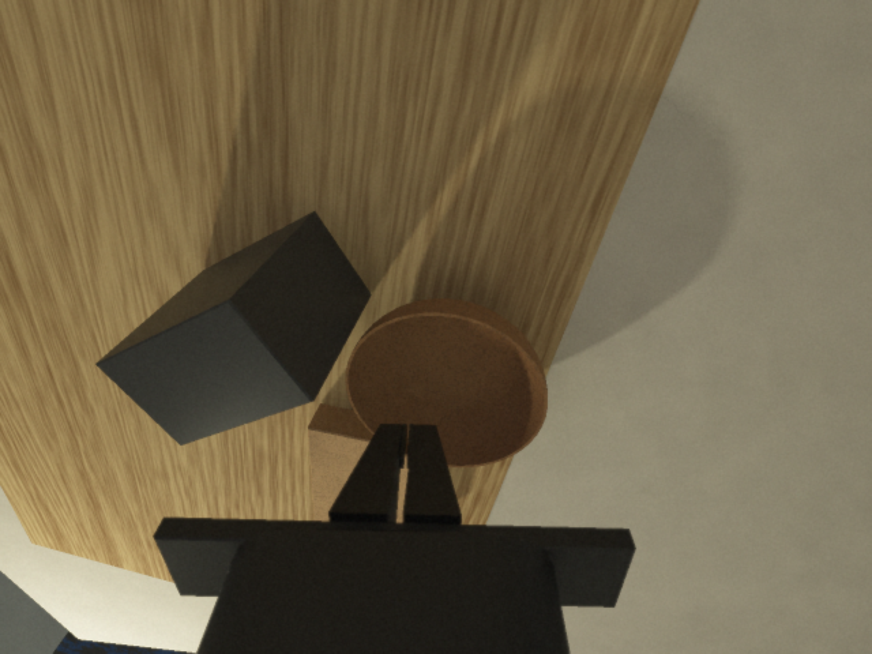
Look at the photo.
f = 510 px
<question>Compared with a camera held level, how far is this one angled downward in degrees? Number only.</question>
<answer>54</answer>
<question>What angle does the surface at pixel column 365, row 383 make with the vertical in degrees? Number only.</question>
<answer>21</answer>
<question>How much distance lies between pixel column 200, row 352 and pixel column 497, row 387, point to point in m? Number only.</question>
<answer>0.15</answer>
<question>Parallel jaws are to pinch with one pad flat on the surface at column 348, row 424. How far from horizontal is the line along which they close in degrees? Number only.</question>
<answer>0</answer>
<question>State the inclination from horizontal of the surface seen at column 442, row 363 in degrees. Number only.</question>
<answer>0</answer>
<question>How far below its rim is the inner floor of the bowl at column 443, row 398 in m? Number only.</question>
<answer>0.03</answer>
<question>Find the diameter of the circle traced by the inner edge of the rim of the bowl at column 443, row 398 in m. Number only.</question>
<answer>0.09</answer>
